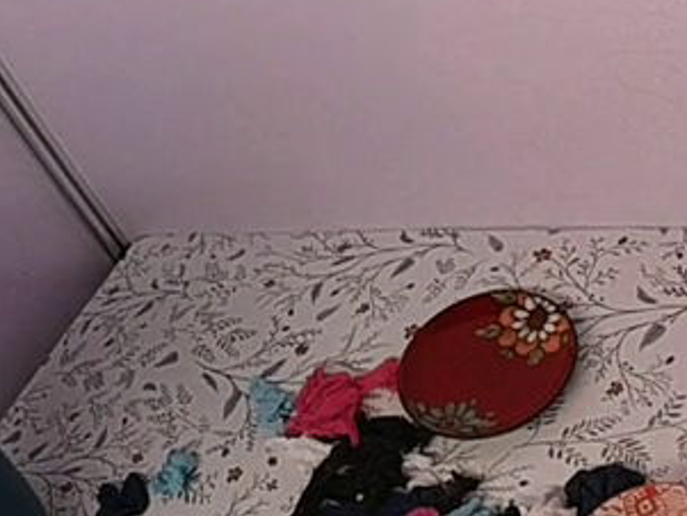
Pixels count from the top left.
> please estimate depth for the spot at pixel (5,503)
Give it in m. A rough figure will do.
0.62 m
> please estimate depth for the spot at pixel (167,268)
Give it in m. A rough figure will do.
1.00 m
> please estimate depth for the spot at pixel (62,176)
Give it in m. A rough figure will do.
1.04 m
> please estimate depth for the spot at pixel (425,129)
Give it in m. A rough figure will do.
0.74 m
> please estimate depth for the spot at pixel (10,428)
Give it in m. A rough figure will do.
0.88 m
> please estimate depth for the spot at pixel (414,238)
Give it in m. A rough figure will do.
0.84 m
